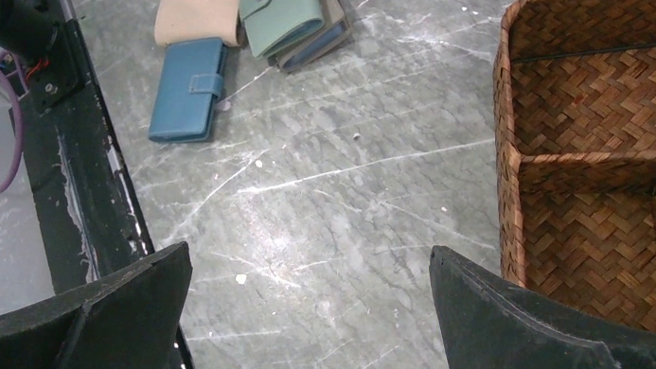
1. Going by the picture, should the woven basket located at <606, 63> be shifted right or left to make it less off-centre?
Left.
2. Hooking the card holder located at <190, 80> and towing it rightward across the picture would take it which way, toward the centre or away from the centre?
Toward the centre.
